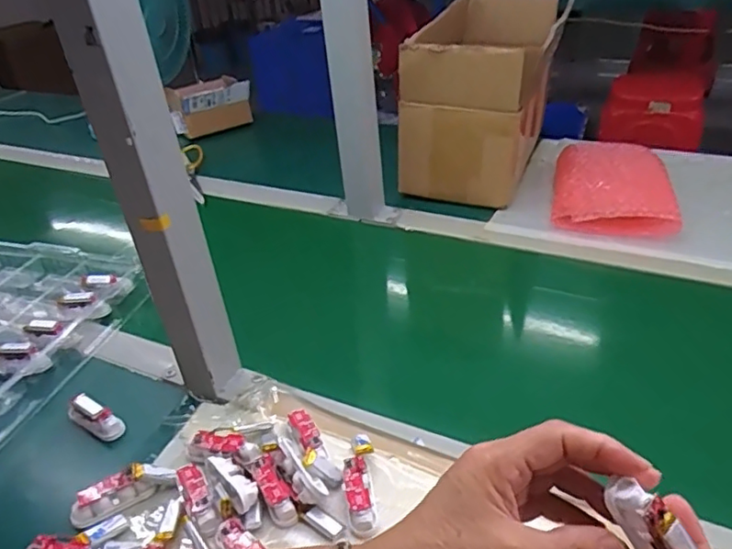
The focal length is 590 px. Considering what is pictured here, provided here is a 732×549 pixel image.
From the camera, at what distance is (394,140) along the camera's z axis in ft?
2.630

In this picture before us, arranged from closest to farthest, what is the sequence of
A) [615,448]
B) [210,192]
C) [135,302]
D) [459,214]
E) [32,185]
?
[615,448] → [135,302] → [459,214] → [210,192] → [32,185]

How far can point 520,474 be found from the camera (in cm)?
29.7

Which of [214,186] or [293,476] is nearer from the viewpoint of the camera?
[293,476]

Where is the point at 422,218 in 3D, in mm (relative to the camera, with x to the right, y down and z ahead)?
(75, -74, 786)

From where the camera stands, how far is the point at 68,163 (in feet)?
3.459

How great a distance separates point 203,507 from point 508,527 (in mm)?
244

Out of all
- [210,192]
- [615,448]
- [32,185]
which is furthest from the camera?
[32,185]

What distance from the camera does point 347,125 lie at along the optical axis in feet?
2.502

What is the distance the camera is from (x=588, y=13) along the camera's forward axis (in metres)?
2.370

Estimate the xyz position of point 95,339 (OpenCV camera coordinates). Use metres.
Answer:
(-0.287, 0.069, 0.626)

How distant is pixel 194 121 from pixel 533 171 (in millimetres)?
634

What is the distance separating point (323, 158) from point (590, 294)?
524mm

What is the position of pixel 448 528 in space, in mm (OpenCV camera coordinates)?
(40, 123, 285)

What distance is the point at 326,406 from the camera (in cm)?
51.4

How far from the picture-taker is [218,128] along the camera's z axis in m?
1.129

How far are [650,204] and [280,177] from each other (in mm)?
621

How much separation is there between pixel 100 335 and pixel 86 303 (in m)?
0.044

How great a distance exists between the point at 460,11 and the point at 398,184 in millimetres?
321

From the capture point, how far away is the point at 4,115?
1.349 m

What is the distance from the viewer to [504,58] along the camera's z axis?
2.202ft

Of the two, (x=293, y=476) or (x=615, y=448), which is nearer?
(x=615, y=448)

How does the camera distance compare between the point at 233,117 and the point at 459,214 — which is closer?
the point at 459,214
